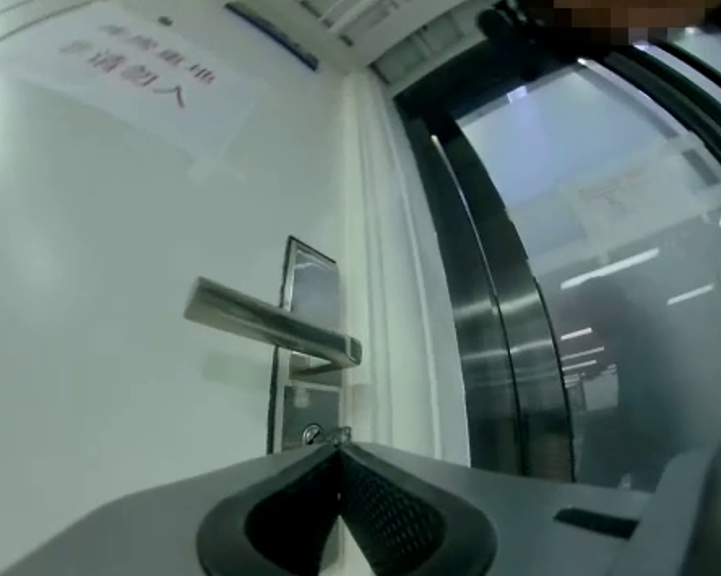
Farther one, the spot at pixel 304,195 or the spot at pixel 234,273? The spot at pixel 304,195
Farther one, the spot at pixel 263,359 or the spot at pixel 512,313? The spot at pixel 512,313
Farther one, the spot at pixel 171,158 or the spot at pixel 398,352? The spot at pixel 398,352
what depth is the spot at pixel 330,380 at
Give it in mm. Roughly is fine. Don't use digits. Two hundred seven millimetres
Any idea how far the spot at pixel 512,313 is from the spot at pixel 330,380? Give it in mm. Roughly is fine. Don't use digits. Four hundred ninety-nine millimetres
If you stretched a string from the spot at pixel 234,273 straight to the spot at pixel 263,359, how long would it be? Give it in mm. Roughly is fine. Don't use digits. Seventy-six millimetres
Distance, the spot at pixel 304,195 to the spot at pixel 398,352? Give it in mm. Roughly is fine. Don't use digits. Two hundred twenty-two millimetres
